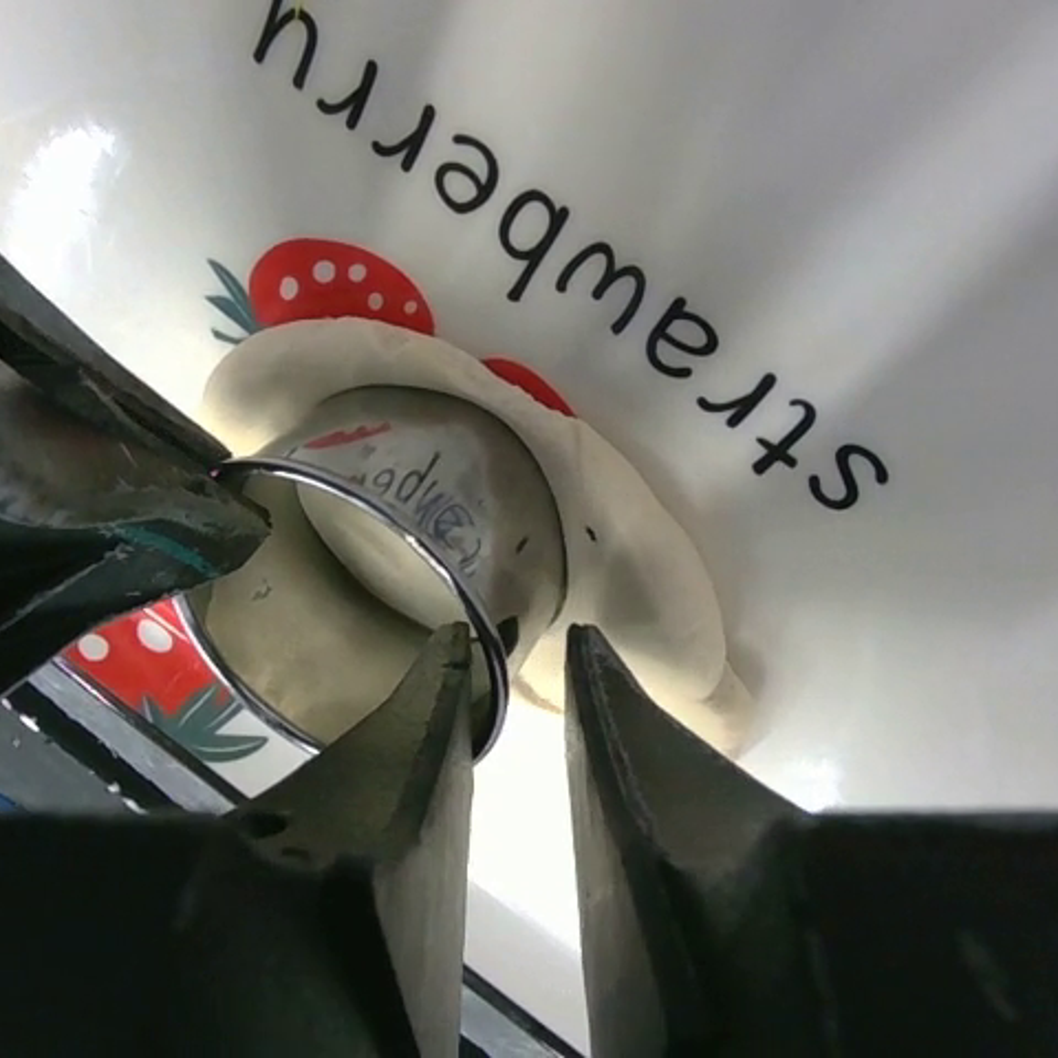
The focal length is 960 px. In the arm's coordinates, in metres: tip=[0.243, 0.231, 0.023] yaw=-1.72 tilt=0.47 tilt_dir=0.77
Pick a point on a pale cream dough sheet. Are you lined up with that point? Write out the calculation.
Pale cream dough sheet: pixel (638, 594)
Where the gripper would land: (527, 639)
Offset right in the picture ~ 0.015 m
Offset up in the picture ~ 0.007 m
Picture right, in the arm's axes = (cos(yaw), sin(yaw)) = (cos(-1.72), sin(-1.72)) = (-0.149, -0.989)
Picture up, in the arm's axes = (-sin(yaw), cos(yaw)) = (0.989, -0.149)
Move = offset right * picture right + offset up * picture up = 0.015 * (-0.149, -0.989) + 0.007 * (0.989, -0.149) = (0.005, -0.016) m
Goal = tip + move = (0.243, 0.231) + (0.005, -0.016) = (0.248, 0.215) m
Length of the move = sqrt(0.005**2 + (-0.016)**2) = 0.017 m
Lined up (within 0.02 m)? 0.017 < 0.02, so yes
